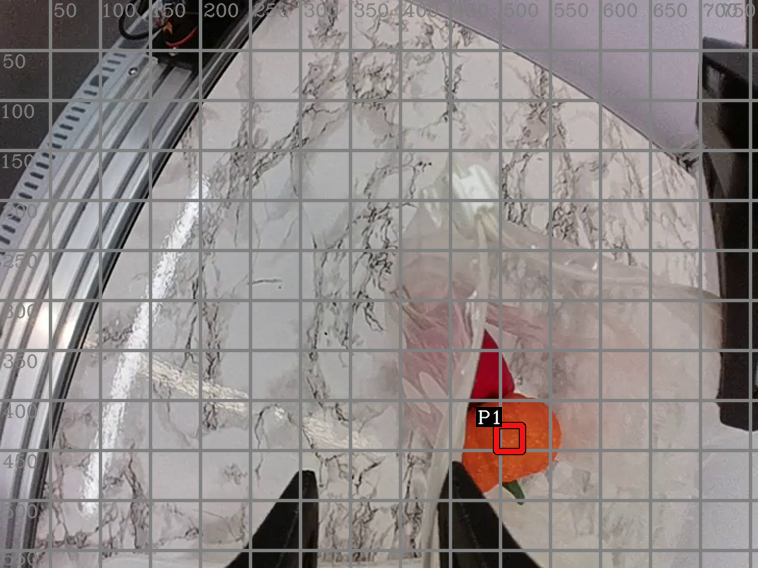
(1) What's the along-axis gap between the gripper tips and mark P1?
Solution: 0.102m
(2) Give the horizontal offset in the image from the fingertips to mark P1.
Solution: Right 0.086m
